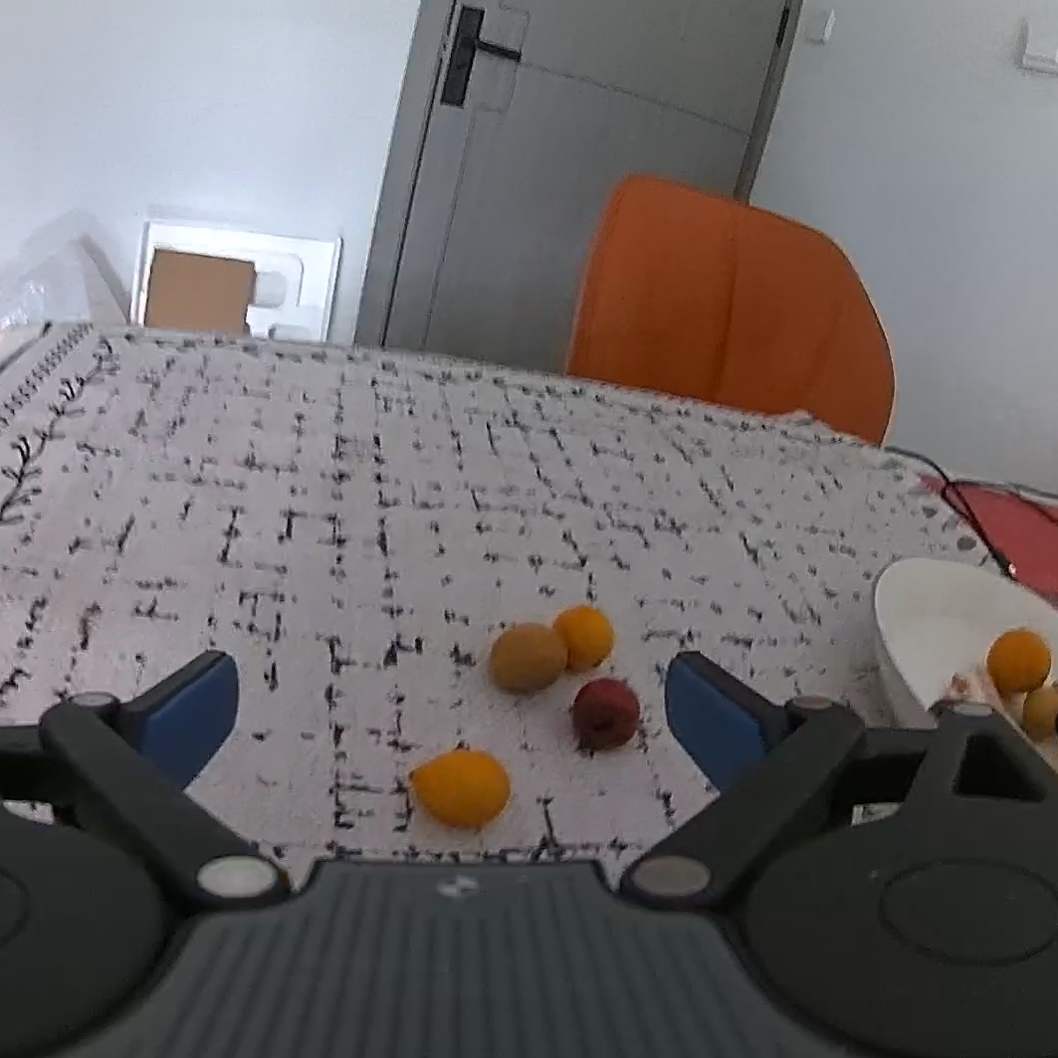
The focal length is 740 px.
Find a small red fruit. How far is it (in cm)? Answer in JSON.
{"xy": [603, 712], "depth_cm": 24.1}
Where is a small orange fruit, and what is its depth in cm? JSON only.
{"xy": [460, 787], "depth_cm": 20.4}
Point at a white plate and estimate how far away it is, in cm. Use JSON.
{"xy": [941, 612], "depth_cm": 33.3}
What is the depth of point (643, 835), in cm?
21.5
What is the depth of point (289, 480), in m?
0.35
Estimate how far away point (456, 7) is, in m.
1.37
